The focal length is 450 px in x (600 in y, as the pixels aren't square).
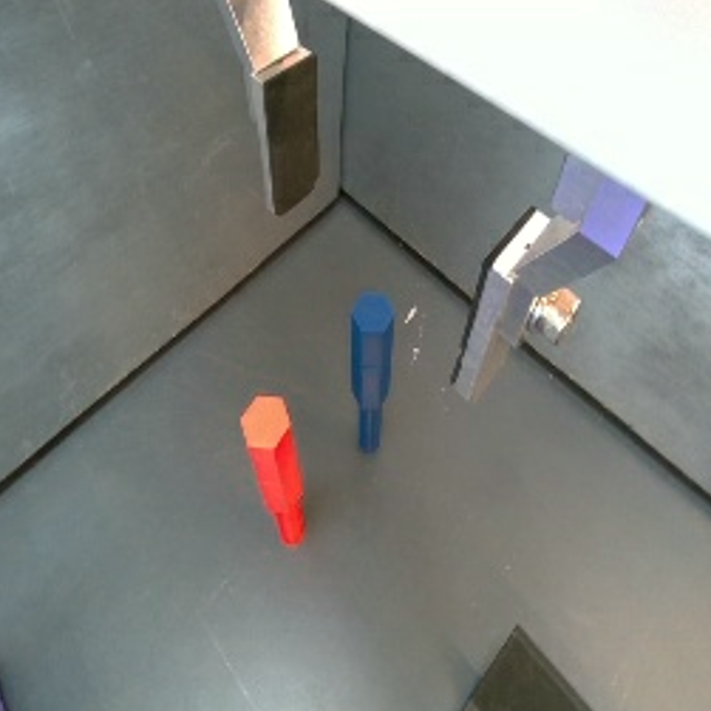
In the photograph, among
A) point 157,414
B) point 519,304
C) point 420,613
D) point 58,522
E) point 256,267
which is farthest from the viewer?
point 256,267

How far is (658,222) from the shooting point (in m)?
0.289

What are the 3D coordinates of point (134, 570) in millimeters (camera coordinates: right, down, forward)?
(-135, 99, 265)

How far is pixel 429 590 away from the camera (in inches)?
10.27

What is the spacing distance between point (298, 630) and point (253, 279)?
218 mm

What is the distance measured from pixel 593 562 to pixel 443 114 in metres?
0.266

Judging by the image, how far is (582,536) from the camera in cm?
27.6

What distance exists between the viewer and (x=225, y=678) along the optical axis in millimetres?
239

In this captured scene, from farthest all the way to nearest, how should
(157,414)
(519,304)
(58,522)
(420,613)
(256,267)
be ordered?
(256,267) > (157,414) > (58,522) > (420,613) > (519,304)

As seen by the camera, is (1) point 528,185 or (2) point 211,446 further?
(1) point 528,185

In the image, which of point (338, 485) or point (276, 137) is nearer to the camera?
point (276, 137)

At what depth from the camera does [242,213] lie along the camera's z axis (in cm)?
36.8

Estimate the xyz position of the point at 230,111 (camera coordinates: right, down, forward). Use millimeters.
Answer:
(-102, -149, 359)

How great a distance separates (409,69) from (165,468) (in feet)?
0.975

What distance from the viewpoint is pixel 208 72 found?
34.8 cm

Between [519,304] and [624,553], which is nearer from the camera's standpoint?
[519,304]

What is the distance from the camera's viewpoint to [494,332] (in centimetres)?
11.7

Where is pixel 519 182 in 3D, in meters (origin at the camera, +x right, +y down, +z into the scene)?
(0.123, -0.097, 0.334)

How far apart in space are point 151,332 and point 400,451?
19.8 centimetres

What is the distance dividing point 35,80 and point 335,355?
0.246 metres

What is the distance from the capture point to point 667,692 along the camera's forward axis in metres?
0.237

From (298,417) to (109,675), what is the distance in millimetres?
158

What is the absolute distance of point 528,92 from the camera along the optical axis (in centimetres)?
7.2
